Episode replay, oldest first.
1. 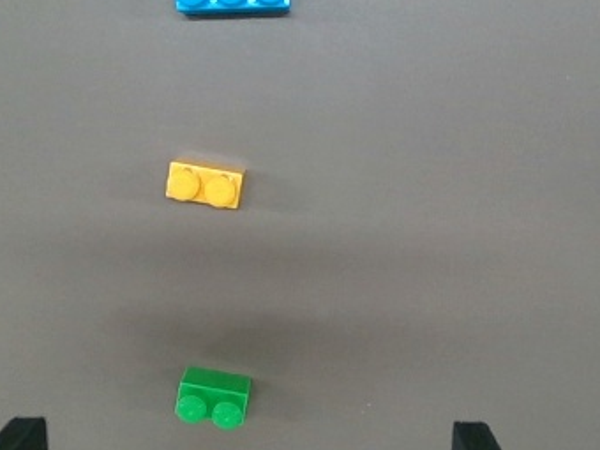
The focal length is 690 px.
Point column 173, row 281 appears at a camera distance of 64 centimeters.
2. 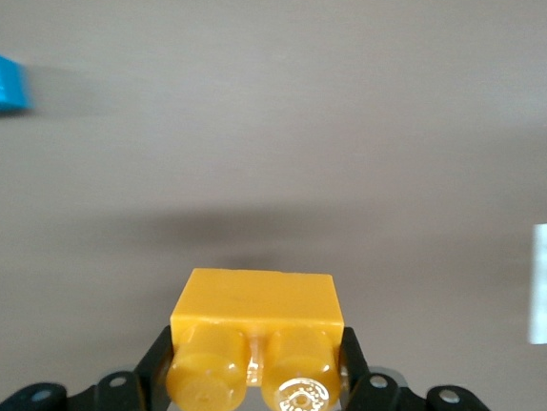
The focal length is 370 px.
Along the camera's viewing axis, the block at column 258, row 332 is 13 centimeters out.
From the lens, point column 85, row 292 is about 29 centimeters away.
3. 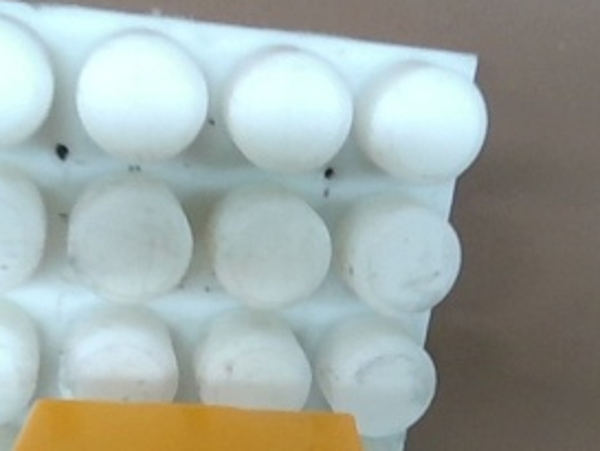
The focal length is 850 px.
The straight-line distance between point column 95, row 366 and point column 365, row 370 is 6 centimeters.
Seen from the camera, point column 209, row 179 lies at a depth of 20 centimeters.
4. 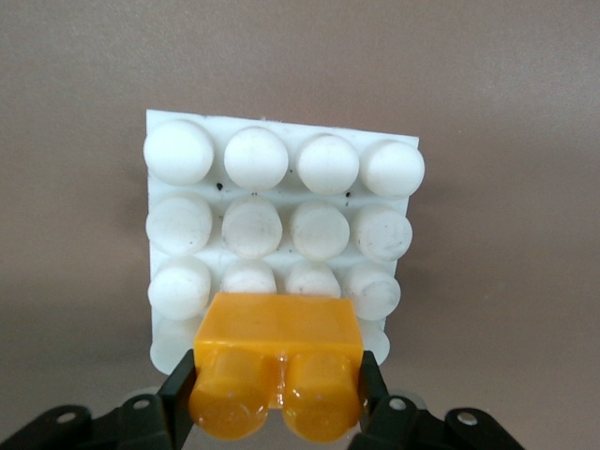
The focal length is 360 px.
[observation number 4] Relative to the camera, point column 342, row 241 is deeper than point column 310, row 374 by 5 centimeters.
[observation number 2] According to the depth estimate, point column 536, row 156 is 34 centimeters from the camera.
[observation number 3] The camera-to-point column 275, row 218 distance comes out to 19 centimeters.
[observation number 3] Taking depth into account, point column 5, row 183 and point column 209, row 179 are 5 centimeters apart.
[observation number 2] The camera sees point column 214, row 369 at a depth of 12 centimeters.
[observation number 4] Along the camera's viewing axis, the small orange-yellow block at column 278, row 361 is 13 centimeters out.
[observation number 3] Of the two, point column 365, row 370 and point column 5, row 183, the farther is point column 365, row 370.
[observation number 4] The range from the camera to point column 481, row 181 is 20 centimeters.
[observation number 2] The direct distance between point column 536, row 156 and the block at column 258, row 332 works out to 35 centimeters.
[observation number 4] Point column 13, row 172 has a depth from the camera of 16 centimeters.
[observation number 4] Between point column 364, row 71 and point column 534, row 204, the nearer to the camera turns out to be point column 364, row 71.
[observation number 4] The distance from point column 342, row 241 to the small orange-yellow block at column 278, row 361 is 6 centimeters.
